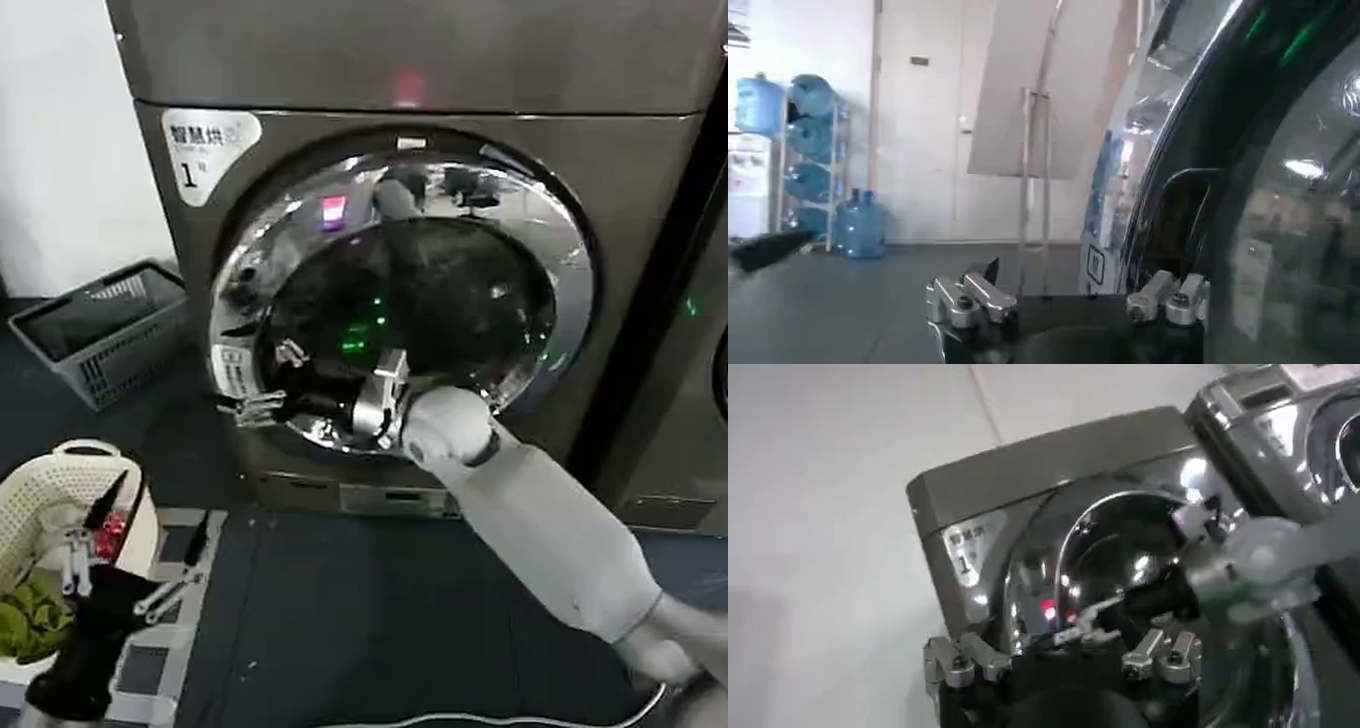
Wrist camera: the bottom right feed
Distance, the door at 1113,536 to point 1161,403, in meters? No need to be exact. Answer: Estimated: 1.81 meters.
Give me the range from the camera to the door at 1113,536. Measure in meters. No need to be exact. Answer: Maybe 0.65 meters.
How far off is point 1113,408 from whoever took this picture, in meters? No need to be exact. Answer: Looks like 2.02 meters.
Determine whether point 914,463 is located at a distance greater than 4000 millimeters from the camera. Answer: no
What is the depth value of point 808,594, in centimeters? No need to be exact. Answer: The depth is 142 centimeters.
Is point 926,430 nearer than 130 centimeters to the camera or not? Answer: no
